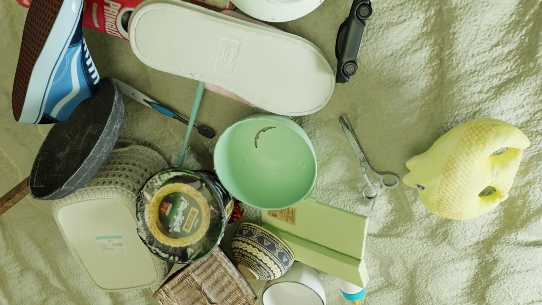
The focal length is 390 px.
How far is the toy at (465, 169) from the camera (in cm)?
53.3
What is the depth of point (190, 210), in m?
0.539
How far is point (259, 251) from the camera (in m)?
0.631
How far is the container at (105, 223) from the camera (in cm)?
66.3
